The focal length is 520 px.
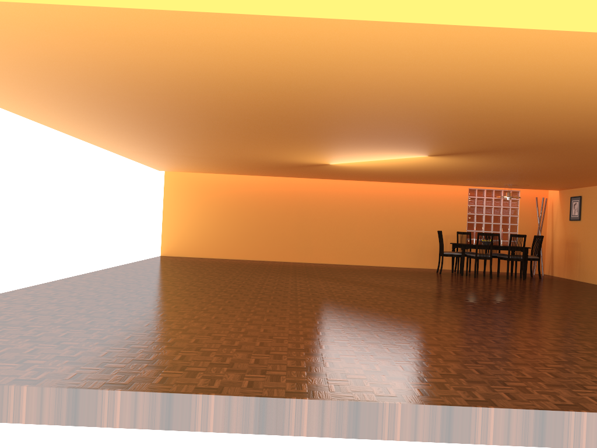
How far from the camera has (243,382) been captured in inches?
99.4

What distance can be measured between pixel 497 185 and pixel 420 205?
1579 millimetres

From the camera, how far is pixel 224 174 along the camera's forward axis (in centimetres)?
1072

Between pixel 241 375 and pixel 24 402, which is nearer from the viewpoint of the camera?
pixel 24 402

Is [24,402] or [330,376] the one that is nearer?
[24,402]

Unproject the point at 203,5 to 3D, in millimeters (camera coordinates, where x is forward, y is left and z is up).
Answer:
(2320, 428, 980)

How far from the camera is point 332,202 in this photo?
10.7 meters

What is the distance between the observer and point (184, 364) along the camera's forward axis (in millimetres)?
2777

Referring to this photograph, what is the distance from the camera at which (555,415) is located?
91.8 inches

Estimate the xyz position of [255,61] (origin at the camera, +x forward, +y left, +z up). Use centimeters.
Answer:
(300, 25, 94)

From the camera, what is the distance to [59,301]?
4559 millimetres

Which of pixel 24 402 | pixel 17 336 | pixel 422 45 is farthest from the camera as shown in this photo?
pixel 17 336

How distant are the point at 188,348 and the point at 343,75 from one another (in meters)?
1.92

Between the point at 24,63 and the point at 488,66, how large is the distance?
9.23 feet

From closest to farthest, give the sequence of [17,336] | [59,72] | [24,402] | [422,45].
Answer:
1. [24,402]
2. [422,45]
3. [17,336]
4. [59,72]

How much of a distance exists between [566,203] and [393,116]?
285 inches

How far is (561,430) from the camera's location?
2.33 metres

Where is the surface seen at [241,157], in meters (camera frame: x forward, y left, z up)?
(7.52, 0.83, 0.96)

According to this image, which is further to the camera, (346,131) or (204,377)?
(346,131)

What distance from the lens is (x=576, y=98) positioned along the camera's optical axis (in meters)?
3.46

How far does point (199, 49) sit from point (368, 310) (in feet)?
9.87

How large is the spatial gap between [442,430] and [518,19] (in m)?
1.88

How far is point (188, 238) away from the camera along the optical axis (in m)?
10.7
